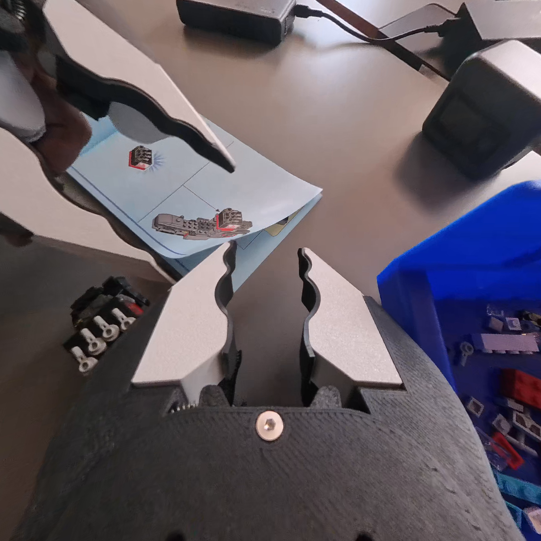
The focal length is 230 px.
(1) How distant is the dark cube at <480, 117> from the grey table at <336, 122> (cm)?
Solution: 10.9
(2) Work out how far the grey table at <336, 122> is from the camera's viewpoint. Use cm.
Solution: 22.1
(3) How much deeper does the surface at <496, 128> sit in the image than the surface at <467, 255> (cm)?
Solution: 5.7
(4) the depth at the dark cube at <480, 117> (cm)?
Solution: 16.8
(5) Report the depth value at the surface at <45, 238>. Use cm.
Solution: 9.4
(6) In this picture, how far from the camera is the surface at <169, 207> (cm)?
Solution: 19.0
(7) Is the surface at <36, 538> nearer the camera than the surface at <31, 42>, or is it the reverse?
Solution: surface at <36, 538>
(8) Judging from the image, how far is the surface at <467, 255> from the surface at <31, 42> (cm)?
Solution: 22.1
